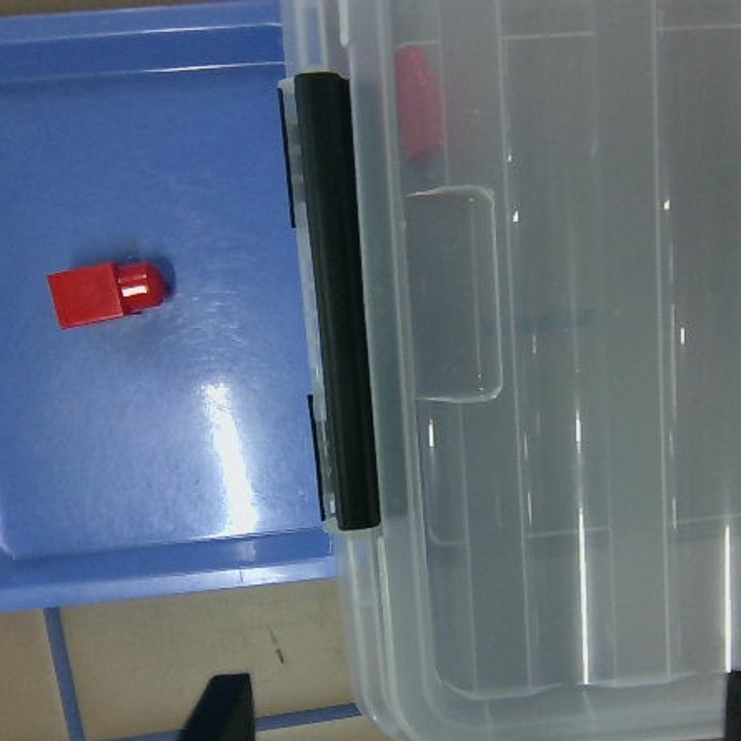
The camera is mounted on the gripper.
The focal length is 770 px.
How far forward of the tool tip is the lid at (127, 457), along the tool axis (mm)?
Looks like 314 millimeters.
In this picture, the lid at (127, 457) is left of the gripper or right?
Should be left.
